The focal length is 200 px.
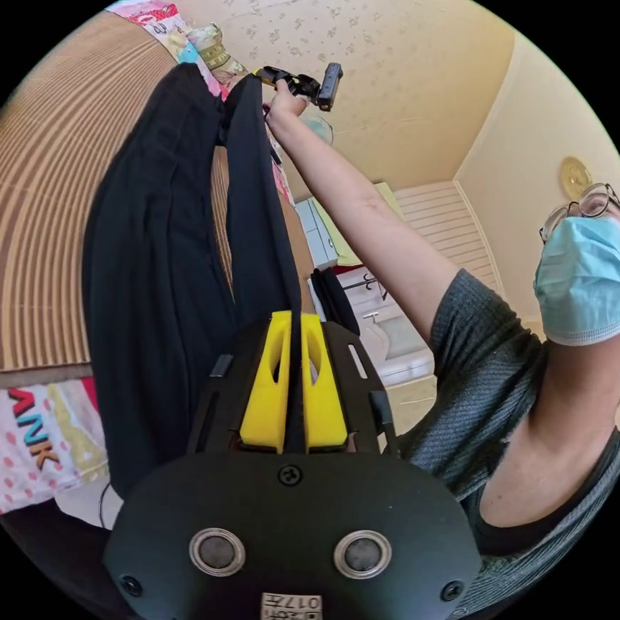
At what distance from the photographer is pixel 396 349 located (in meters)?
2.58

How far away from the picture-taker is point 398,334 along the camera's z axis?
2583 millimetres

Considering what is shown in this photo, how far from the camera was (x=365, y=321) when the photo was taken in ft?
8.72

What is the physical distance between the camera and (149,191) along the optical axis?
0.20 meters

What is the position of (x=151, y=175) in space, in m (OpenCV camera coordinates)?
(-0.229, -0.201, 0.203)

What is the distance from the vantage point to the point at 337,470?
0.05 metres

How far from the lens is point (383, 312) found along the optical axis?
262.5 cm

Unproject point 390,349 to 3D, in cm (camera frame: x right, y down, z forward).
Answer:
(108.5, 52.9, 259.6)

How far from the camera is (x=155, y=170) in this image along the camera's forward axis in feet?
0.69

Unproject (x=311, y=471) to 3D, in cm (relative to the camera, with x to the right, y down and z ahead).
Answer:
(0.1, 4.5, 4.6)

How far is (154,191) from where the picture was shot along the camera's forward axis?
0.681 feet

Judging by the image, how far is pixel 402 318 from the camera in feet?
8.39
